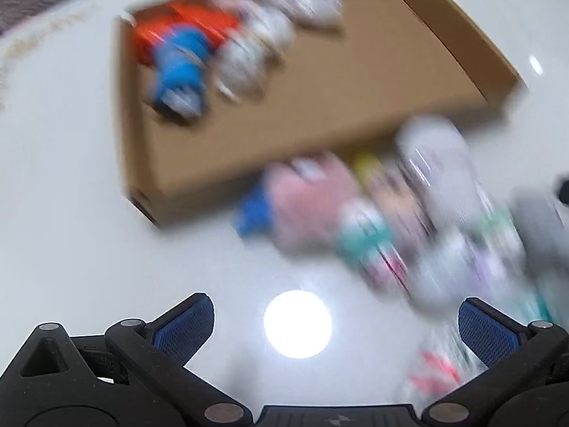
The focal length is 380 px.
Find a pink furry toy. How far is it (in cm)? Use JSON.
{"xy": [295, 205], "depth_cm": 22.6}
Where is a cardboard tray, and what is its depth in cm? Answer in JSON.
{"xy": [406, 55], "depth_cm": 35.2}
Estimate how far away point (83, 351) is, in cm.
7.5
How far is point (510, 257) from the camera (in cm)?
23.9
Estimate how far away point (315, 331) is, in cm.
23.8
